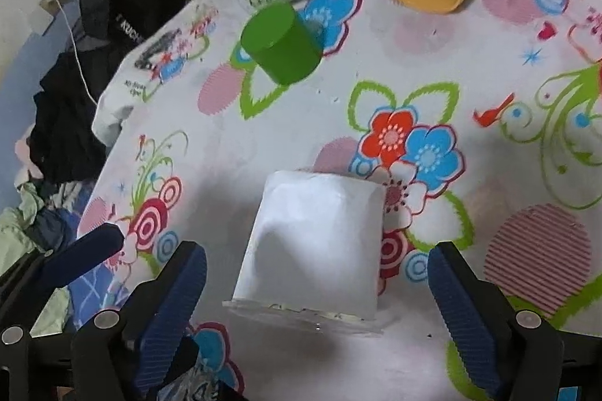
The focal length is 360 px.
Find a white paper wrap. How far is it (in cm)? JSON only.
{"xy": [313, 250], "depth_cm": 14.6}
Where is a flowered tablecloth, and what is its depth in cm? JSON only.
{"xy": [579, 198], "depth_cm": 15.2}
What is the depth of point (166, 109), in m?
0.359
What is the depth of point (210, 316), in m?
0.227
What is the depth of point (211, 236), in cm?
25.7
